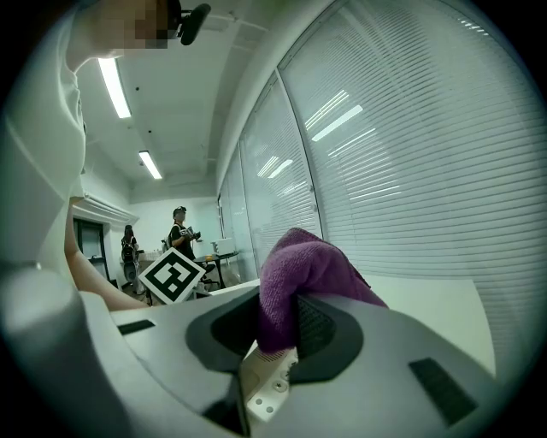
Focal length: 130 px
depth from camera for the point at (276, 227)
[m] That's 1.073 m.
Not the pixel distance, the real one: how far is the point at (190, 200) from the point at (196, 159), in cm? ~144.2 cm
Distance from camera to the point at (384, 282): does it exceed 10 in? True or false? True
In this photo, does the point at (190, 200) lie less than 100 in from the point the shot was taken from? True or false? False
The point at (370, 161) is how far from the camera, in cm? It's about 40.8 cm away.
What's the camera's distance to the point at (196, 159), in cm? Approximately 348.0 cm.
